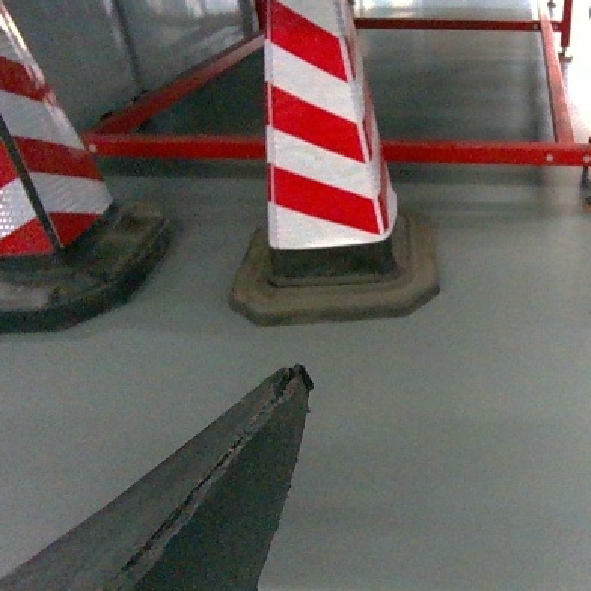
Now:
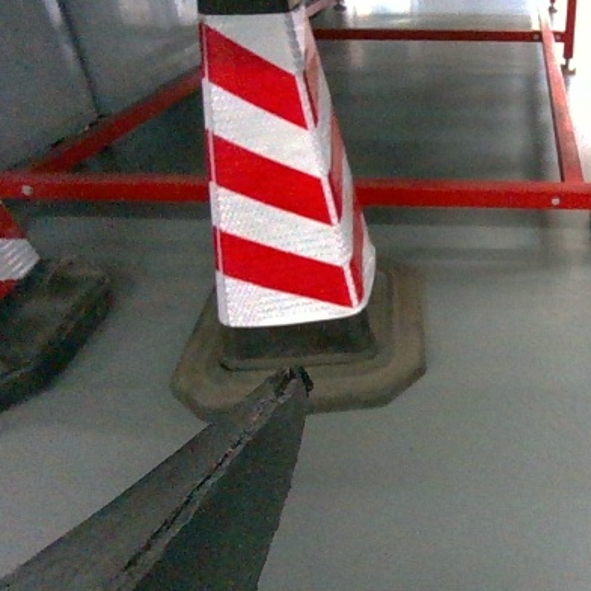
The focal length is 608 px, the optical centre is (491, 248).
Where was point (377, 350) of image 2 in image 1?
[399, 273]
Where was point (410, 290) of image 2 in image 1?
[425, 231]
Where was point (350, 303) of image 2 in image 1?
[378, 231]
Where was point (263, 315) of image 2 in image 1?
[306, 239]
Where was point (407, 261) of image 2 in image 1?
[423, 211]
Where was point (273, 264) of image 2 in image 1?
[316, 195]
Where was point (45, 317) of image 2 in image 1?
[122, 246]
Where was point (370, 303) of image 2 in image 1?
[393, 234]
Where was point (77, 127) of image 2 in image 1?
[124, 101]
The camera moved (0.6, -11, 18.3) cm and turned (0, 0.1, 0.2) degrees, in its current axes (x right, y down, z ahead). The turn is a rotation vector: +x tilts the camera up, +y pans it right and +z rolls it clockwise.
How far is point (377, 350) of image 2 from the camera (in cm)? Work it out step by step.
Match in image 1: (399, 273)
Lens distortion: small
Corrected for the turn = (399, 273) rotated by (0, -0.1, -0.2) degrees = (398, 273)
Shift in y = 273 - 350 = -77 px
Pixels from centre = 273 - 248 = 25 px
Depth = (focal length * move down - pixels from centre * move ahead) / shift = (608 * (-11) - 25 * 18.3) / (-77) = (-6688 - 457.5) / (-77) = -7145.5 / (-77) = 92.8 cm
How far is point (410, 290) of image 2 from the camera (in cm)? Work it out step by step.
Match in image 1: (425, 231)
Lens distortion: small
Corrected for the turn = (425, 231) rotated by (0, -0.1, -0.2) degrees = (424, 231)
Shift in y = 231 - 290 = -59 px
Pixels from centre = 231 - 248 = -17 px
Depth = (focal length * move down - pixels from centre * move ahead) / shift = (608 * (-11) - (-17) * 18.3) / (-59) = (-6688 - (-311.1)) / (-59) = -6376.9 / (-59) = 108.1 cm
